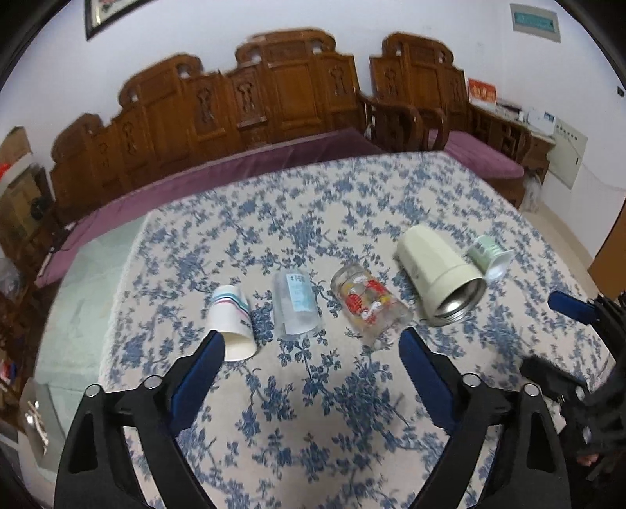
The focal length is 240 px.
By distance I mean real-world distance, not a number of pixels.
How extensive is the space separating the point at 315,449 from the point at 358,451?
0.156 feet

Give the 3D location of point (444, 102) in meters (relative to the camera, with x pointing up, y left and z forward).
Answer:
(1.039, -0.837, 1.095)

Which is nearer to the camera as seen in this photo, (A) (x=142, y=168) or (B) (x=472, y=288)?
(B) (x=472, y=288)

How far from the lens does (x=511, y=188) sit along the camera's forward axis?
2.951ft

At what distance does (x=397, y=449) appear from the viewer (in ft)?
0.65

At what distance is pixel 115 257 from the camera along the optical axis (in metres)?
0.48

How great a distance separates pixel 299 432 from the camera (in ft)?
0.75

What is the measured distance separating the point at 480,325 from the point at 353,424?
0.23 metres

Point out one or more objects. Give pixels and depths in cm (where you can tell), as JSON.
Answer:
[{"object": "floral-clothed desk", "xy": [321, 431], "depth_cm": 22.6}, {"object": "white paper cup", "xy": [232, 323], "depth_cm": 26.4}, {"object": "tall cream tumbler", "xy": [438, 274], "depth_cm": 26.5}, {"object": "glass cup", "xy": [368, 304]}, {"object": "small pale green cup", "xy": [490, 257], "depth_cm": 30.2}, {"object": "clear plastic cup", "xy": [296, 305]}]

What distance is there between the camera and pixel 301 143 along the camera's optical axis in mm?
1078

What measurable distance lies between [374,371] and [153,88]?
5.015ft

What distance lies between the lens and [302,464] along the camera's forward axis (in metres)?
0.20

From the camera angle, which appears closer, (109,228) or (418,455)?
(418,455)

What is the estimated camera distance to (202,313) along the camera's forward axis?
351mm

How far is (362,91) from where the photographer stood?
1095 millimetres

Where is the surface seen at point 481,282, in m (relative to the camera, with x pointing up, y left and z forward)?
(-0.022, -0.223, 0.262)

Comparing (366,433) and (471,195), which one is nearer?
(366,433)

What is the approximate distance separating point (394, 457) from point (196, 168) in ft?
4.36
